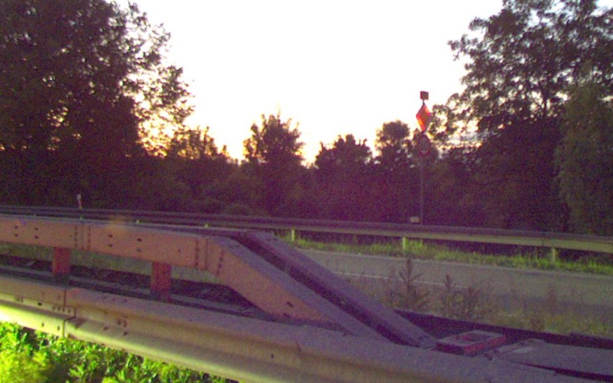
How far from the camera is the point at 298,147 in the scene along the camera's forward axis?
4317 centimetres

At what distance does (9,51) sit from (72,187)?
6687mm

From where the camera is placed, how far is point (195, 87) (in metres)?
37.5

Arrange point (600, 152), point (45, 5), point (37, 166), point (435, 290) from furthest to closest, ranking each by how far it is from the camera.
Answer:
point (37, 166) > point (45, 5) > point (600, 152) > point (435, 290)

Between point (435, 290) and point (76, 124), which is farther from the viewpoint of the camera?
point (76, 124)

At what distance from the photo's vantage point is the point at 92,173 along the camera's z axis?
37.9 m

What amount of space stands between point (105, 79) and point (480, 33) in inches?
691

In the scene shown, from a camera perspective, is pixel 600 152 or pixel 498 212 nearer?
pixel 600 152

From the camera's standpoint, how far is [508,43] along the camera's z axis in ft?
107

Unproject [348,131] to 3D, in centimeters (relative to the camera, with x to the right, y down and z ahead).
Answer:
(461, -642, 7957)

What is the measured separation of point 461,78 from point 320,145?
143 ft

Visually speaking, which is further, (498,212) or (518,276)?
(498,212)

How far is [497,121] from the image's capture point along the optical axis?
3162 centimetres

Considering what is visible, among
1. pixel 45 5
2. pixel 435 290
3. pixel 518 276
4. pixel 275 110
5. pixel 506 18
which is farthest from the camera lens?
pixel 275 110

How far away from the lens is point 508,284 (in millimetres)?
12359

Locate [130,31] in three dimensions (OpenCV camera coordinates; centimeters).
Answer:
(-863, -769, 3622)

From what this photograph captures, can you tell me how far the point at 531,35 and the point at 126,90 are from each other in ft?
65.7

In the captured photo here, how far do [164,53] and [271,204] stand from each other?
10271 mm

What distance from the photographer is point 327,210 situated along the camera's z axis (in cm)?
3727

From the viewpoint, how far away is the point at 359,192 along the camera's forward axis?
3667 cm

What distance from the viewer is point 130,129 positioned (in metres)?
33.8

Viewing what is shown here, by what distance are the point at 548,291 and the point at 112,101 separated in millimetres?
28148

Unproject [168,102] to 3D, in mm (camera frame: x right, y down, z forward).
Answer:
(-6683, -4247, 35996)
